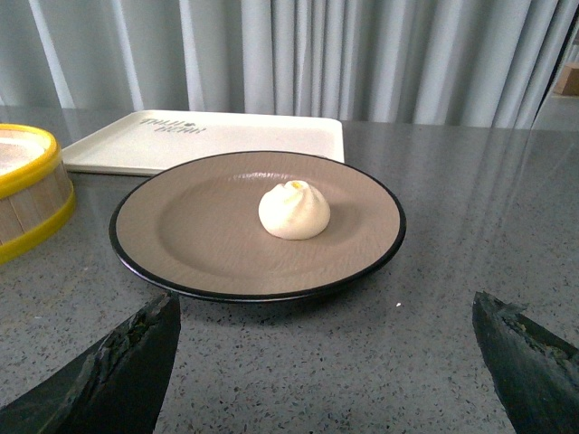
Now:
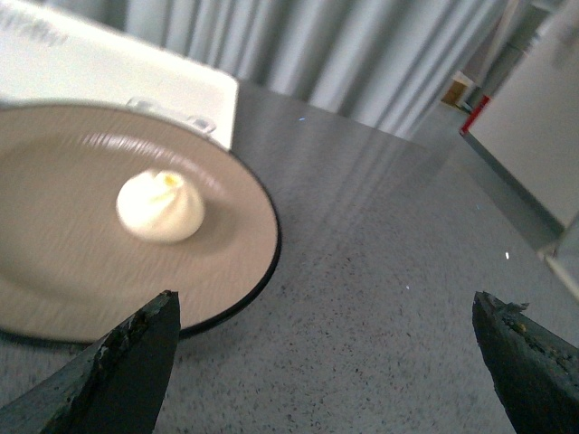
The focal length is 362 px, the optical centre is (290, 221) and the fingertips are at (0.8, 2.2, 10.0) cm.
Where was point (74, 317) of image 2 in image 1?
[240, 285]
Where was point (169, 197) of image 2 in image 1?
[298, 197]
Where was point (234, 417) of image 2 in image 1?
[391, 377]
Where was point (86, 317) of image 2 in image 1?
[249, 285]
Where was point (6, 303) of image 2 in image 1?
[194, 278]
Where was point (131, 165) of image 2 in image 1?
[266, 189]
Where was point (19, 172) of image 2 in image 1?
[188, 208]
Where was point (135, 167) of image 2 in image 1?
[269, 189]
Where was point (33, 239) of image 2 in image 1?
[204, 247]
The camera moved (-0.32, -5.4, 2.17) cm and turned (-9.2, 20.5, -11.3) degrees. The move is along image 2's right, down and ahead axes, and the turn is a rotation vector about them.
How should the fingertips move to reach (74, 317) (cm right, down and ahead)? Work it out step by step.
Same point in image 1: (240, 285)
Lens distortion: small
Corrected for the turn = (240, 285) rotated by (9.2, -20.5, 11.3) degrees = (89, 204)
Shift in y = 204 - 317 = -113 px
Pixels from centre = 204 - 221 = -17 px
Depth = (focal length × move down - pixels from centre × move ahead) / shift = (362 × (-5.4) - (-17) × 2.17) / (-113) = (-1954.8 - (-36.89)) / (-113) = -1917.91 / (-113) = 17.0 cm
Right of the camera = (x - centre x) × depth / focal length = (74 - 290) × 17.0 / 362 = -10.1 cm
Down from the camera = (y - centre y) × depth / focal length = (317 - 221) × 17.0 / 362 = 4.5 cm
Offset = (right, down, depth) - fingertips = (-10.1, 4.5, 17.0) - (0.8, 2.2, 10.0) = (-10.9, 2.3, 7.0) cm
If I closed now, would that point be between the fingertips? no
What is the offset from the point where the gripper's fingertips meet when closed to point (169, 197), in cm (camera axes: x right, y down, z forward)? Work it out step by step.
Same point in image 1: (298, 197)
Lens distortion: small
Corrected for the turn = (298, 197) rotated by (9.2, -20.5, 11.3) degrees = (174, 123)
Shift in y = 123 - 197 = -74 px
Pixels from centre = 123 - 221 = -98 px
Depth = (focal length × move down - pixels from centre × move ahead) / shift = (362 × (-5.4) - (-98) × 2.17) / (-74) = (-1954.8 - (-212.66)) / (-74) = -1742.14 / (-74) = 23.5 cm
Right of the camera = (x - centre x) × depth / focal length = (169 - 290) × 23.5 / 362 = -7.9 cm
Down from the camera = (y - centre y) × depth / focal length = (197 - 221) × 23.5 / 362 = -1.6 cm
Offset = (right, down, depth) - fingertips = (-7.9, -1.6, 23.5) - (0.8, 2.2, 10.0) = (-8.7, -3.8, 13.5) cm
If I closed now, would that point be between the fingertips? no
